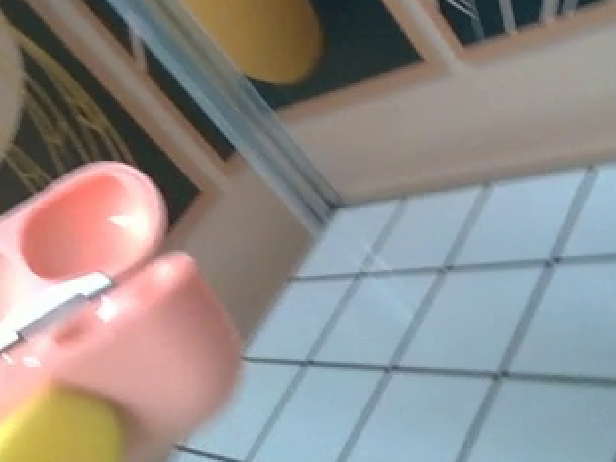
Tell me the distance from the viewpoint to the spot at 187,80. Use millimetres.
~813 millimetres

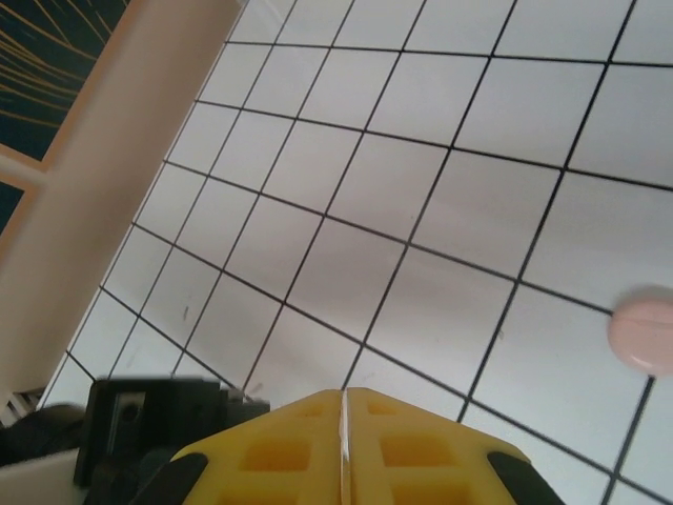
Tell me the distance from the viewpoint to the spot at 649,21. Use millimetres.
~339 millimetres

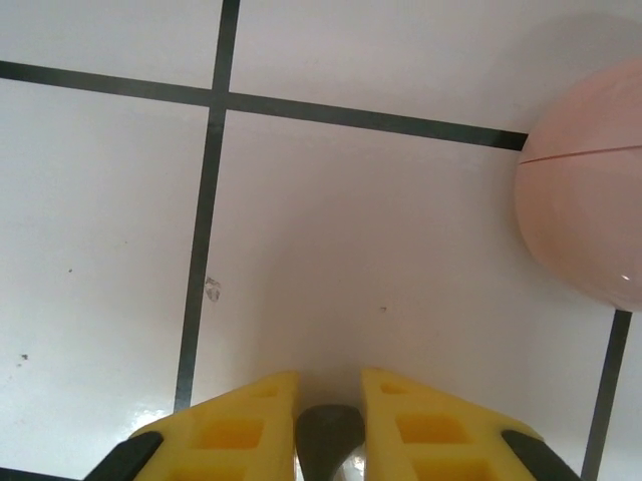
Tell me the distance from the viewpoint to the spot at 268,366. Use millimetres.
~95 millimetres

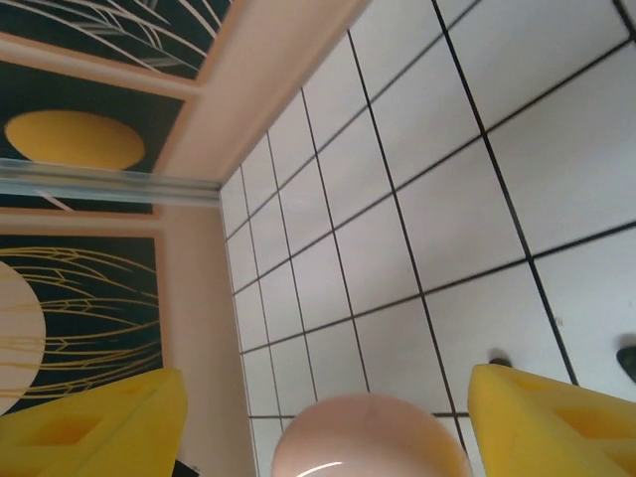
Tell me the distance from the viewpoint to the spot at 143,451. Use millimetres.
~74 millimetres

